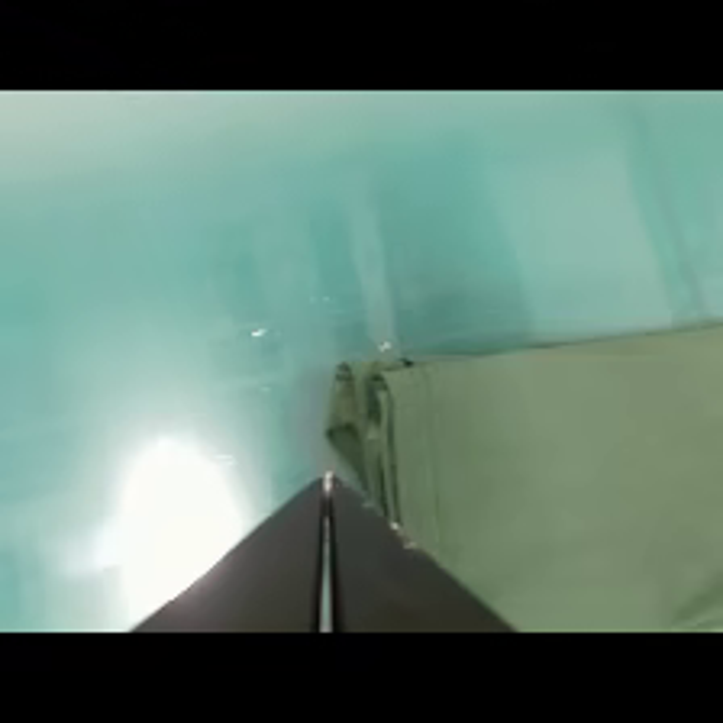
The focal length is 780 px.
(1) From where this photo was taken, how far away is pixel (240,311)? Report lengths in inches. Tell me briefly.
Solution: Estimated at 19.4 inches.
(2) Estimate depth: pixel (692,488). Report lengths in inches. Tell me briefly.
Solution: About 18.0 inches.
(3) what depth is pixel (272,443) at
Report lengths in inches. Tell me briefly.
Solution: Roughly 18.8 inches.
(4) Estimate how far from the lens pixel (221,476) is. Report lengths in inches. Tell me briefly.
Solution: Around 18.7 inches.
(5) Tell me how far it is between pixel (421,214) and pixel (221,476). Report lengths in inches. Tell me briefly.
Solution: Around 8.3 inches.
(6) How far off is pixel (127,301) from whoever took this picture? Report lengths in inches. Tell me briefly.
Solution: About 19.4 inches from the camera.
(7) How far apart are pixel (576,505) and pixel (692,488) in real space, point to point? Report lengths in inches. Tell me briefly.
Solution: Approximately 2.8 inches.
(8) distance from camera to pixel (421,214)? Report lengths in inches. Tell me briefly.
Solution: Depth: 19.8 inches.
